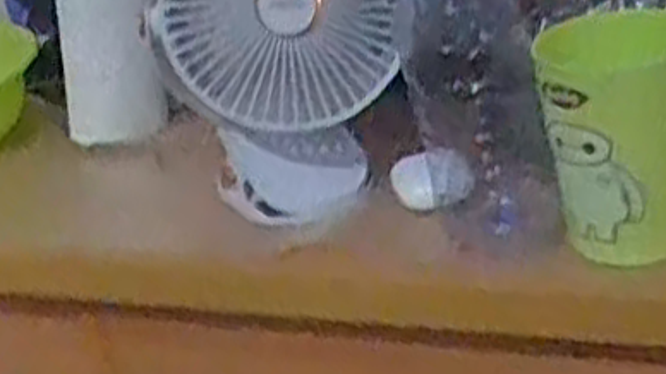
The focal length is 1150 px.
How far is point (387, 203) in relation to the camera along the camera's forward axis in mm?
728

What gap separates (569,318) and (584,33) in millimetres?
156

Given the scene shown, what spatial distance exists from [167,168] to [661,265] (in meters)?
0.357

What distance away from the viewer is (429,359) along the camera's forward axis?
0.719 m

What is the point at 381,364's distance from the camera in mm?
740

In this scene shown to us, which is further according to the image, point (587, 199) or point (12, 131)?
point (12, 131)

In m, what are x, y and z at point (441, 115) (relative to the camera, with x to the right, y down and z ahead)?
(0.061, -0.040, 0.646)

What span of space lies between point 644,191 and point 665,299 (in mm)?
58

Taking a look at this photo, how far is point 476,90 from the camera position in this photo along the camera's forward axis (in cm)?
62.0

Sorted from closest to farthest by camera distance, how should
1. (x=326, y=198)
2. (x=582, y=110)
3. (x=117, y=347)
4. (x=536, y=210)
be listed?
(x=582, y=110) < (x=536, y=210) < (x=326, y=198) < (x=117, y=347)

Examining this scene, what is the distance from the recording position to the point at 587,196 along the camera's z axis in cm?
59.9

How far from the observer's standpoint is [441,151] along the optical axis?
2.158 ft

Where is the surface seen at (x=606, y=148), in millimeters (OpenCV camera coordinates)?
(133, -19, 568)

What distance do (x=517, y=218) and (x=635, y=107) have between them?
0.293ft

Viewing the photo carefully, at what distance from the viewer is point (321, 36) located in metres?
0.676

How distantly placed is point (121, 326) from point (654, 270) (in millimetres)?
379

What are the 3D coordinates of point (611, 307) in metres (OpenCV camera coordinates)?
(0.147, 0.064, 0.618)

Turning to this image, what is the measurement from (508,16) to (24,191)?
43.2 cm

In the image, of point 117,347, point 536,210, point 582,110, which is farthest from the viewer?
point 117,347

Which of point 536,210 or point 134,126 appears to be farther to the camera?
point 134,126

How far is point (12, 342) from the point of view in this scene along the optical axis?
2.926ft

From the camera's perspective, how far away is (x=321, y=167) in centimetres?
72.9

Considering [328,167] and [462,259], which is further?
[328,167]
